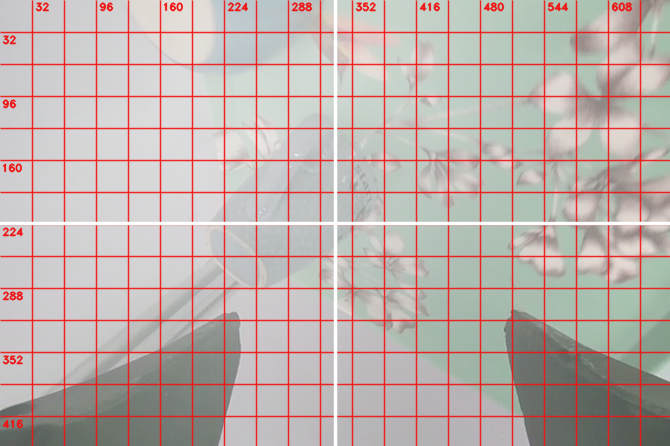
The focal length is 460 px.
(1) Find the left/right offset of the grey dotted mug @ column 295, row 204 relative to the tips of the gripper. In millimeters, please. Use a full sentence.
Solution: Taken left-right from the claw, the grey dotted mug @ column 295, row 204 is located 42 mm to the left.
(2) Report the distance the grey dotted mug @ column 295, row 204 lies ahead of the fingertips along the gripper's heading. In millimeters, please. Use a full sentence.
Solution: Counting only the direction the gripper points, the grey dotted mug @ column 295, row 204 is ahead of the jaw tips by 97 mm.
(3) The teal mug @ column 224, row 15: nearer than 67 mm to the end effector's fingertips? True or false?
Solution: false
